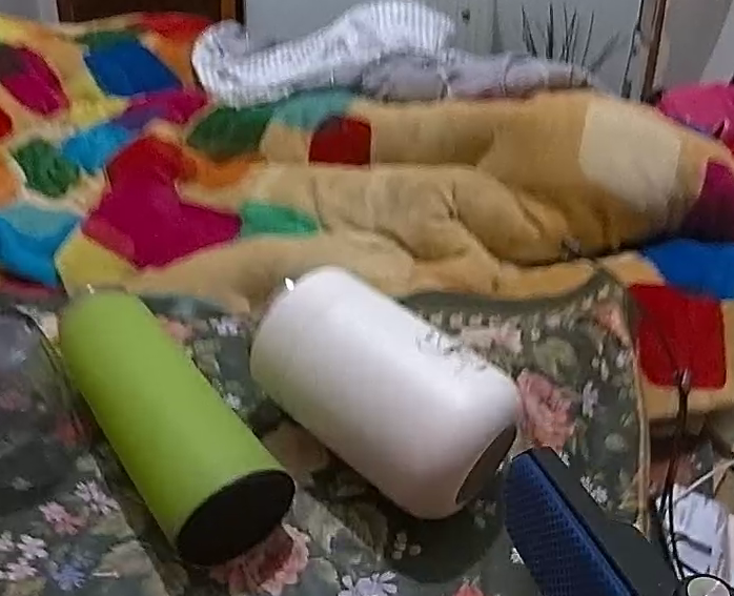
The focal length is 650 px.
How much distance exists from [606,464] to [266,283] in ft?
1.130

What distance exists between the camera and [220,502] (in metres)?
0.268

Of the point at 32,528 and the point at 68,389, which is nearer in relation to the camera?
the point at 32,528

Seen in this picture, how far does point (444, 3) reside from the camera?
5.594ft

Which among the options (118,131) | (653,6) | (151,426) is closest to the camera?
(151,426)

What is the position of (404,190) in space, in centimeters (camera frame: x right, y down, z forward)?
(4.2, -11.5, 70.4)

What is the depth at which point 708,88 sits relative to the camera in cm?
123.7

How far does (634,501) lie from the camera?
0.413 m

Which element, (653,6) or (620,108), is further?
(653,6)

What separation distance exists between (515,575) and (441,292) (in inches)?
12.50

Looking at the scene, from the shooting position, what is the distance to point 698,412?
22.69 inches

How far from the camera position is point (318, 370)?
1.046 ft

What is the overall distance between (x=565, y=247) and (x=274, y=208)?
323 millimetres

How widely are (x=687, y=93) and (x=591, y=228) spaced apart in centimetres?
83.7

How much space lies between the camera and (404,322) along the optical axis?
1.067ft

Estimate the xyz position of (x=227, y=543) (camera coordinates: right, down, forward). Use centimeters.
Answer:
(-6.2, 11.8, 28.9)

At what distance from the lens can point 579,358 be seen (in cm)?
47.9
